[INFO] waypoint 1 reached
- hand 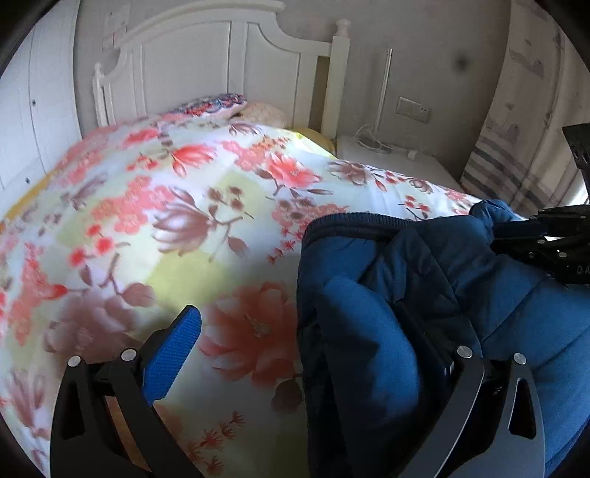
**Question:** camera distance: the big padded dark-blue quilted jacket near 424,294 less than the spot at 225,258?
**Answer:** yep

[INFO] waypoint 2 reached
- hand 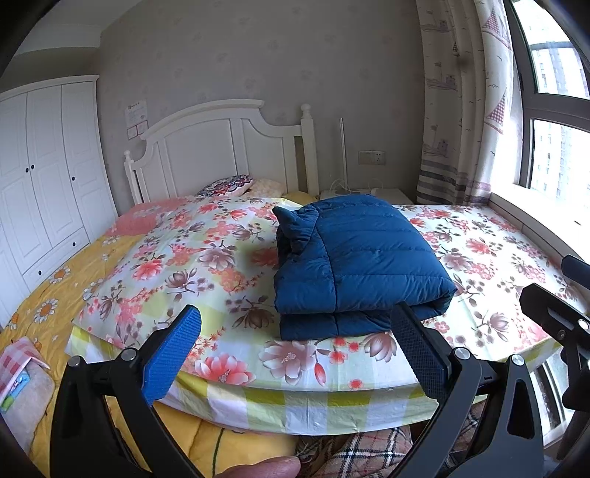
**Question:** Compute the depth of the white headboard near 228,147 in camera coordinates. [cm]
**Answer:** 132.1 centimeters

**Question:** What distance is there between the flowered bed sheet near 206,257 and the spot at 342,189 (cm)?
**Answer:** 109.1 centimeters

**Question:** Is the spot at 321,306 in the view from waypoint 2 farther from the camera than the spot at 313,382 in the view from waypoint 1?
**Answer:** yep

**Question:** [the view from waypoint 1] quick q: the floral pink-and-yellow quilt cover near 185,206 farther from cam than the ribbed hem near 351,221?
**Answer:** yep

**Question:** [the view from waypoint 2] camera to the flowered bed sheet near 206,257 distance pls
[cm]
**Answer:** 44.8 centimeters

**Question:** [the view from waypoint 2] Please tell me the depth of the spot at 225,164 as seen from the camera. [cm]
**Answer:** 137.8 centimeters

